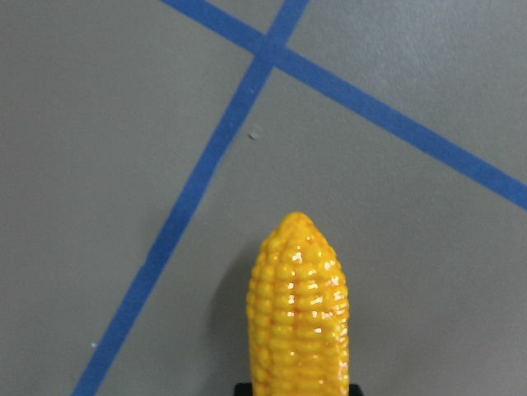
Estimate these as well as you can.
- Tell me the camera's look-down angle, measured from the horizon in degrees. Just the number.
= 86
